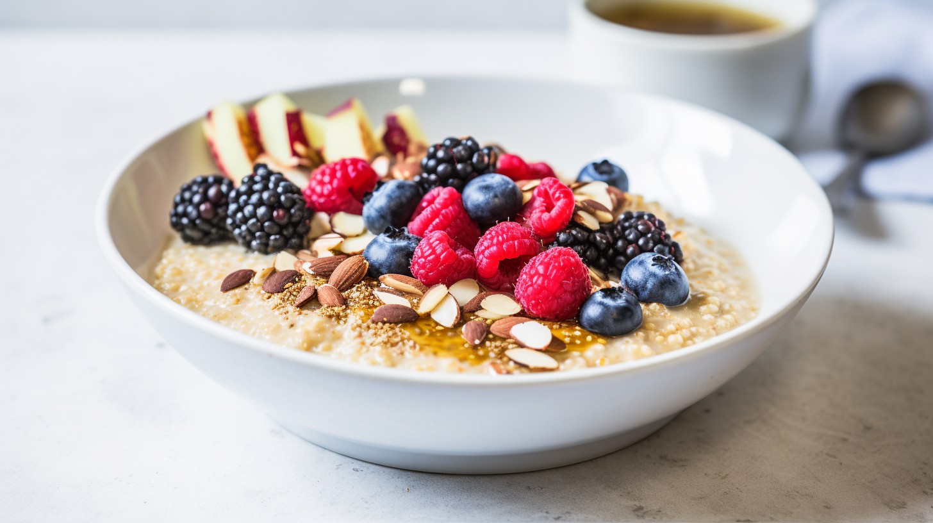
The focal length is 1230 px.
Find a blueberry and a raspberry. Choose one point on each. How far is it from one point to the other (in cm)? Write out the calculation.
Blueberry: at (657, 279), depth ~ 32.2 cm
Raspberry: at (553, 285), depth ~ 31.3 cm
Offset in the image plane ~ 2.8 cm
Depth offset = 32.2 - 31.3 = 0.9 cm
Distance = sqrt(offset in the image plane**2 + depth offset**2) = sqrt(2.8**2 + 0.9**2) = 2.9 cm
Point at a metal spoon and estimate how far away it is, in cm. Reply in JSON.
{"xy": [875, 132], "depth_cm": 46.8}
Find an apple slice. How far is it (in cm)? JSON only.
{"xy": [231, 140], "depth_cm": 39.8}
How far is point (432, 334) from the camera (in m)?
0.31
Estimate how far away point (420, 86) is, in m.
0.43
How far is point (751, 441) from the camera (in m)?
0.32
